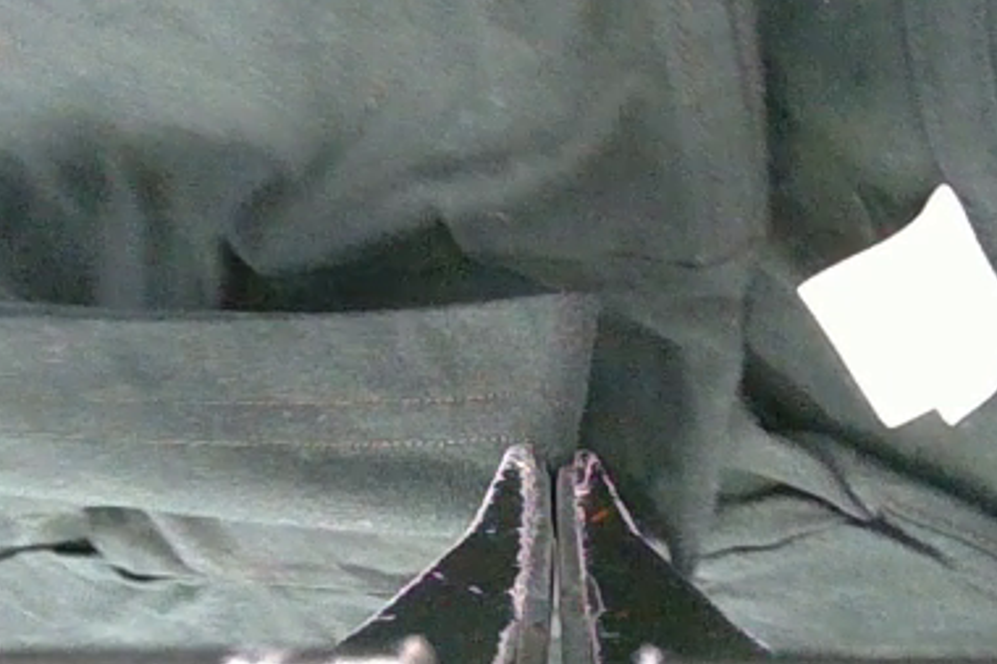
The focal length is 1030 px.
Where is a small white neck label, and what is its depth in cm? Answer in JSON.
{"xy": [919, 316], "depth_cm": 16.1}
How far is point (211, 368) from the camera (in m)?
0.186
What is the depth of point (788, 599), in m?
0.233
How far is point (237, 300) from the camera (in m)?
0.210
